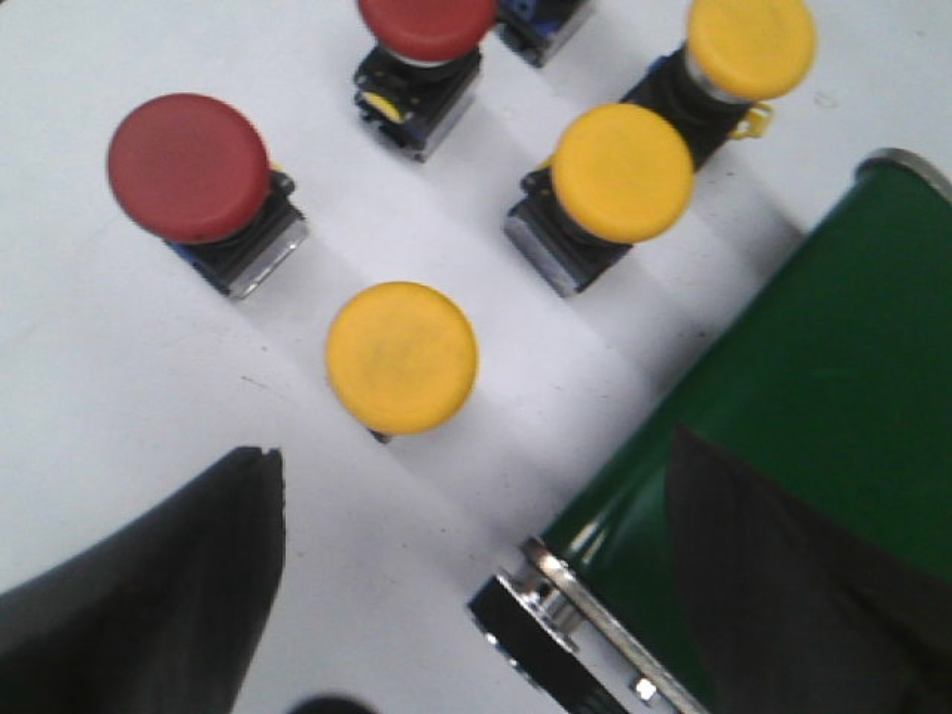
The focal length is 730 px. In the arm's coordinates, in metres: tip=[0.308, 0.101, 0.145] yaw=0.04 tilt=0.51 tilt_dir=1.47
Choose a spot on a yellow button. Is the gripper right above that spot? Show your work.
Yellow button: at (402, 356)
Spot straight below the gripper: (432, 480)
Offset right in the image ≈ -0.013 m
Offset up in the image ≈ 0.035 m
Image right, in the arm's axes = (cos(yaw), sin(yaw)) = (cos(0.04), sin(0.04)) = (0.999, 0.040)
Image up, in the arm's axes = (-sin(yaw), cos(yaw)) = (-0.040, 0.999)
Move = offset right · image right + offset up · image up = -0.013 · (0.999, 0.040) + 0.035 · (-0.040, 0.999) = (-0.014, 0.034) m
Goal = tip + move = (0.308, 0.101) + (-0.014, 0.034) = (0.294, 0.135) m
Length of the move = √((-0.014)² + 0.034²) = 0.037 m
Lined up (within 0.02 m)? 0.037 ≥ 0.02, so no
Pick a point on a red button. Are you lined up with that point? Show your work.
Red button: at (189, 171)
Spot straight below the gripper: (432, 480)
Offset right in the image ≈ -0.067 m
Offset up in the image ≈ 0.078 m
Image right, in the arm's axes = (cos(yaw), sin(yaw)) = (cos(0.04), sin(0.04)) = (0.999, 0.040)
Image up, in the arm's axes = (-sin(yaw), cos(yaw)) = (-0.040, 0.999)
Move = offset right · image right + offset up · image up = -0.067 · (0.999, 0.040) + 0.078 · (-0.040, 0.999) = (-0.070, 0.075) m
Goal = tip + move = (0.308, 0.101) + (-0.070, 0.075) = (0.238, 0.176) m
Length of the move = √((-0.070)² + 0.075²) = 0.103 m
Lined up (within 0.02 m)? 0.103 ≥ 0.02, so no
